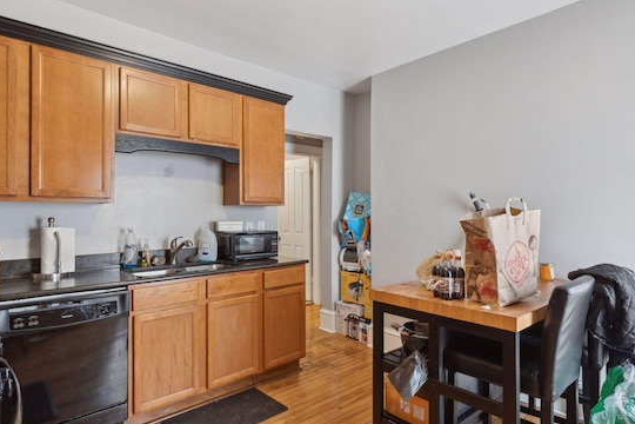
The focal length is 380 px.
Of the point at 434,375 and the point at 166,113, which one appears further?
the point at 166,113

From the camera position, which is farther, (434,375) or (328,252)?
(328,252)

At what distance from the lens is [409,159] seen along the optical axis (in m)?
3.54

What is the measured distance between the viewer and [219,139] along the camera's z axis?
3.08 m

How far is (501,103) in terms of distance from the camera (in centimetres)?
294

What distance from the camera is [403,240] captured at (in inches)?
141

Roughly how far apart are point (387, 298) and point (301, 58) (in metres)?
2.41

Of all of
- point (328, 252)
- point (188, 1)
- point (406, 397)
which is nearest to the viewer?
point (406, 397)

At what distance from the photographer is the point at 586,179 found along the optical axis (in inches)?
98.5

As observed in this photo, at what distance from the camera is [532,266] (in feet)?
6.15

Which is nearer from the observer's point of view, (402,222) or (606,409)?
(606,409)

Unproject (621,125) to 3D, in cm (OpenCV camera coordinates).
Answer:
(187, -53, 237)

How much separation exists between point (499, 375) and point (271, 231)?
2.22 metres

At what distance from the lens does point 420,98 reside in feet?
11.4

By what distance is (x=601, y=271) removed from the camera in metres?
1.90

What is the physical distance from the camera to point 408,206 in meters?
3.54

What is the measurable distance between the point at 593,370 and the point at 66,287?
9.62ft

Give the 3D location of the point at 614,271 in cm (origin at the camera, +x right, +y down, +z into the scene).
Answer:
(147, 29, 189)

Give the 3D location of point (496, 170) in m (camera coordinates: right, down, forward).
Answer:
(1.38, -0.32, 2.95)

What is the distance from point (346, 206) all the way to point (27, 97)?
3034mm

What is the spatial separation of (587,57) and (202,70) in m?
2.86

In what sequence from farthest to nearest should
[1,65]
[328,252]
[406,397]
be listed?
[328,252] > [1,65] > [406,397]

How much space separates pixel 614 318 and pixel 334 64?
290 cm
